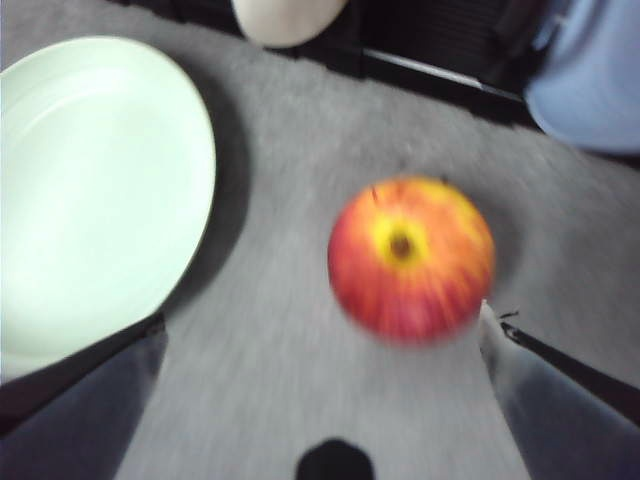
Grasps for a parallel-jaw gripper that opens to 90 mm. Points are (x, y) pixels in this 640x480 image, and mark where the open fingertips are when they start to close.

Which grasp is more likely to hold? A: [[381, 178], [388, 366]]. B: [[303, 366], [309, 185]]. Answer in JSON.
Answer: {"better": "A", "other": "misses"}

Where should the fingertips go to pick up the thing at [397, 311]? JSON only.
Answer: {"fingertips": [[315, 284], [509, 248]]}

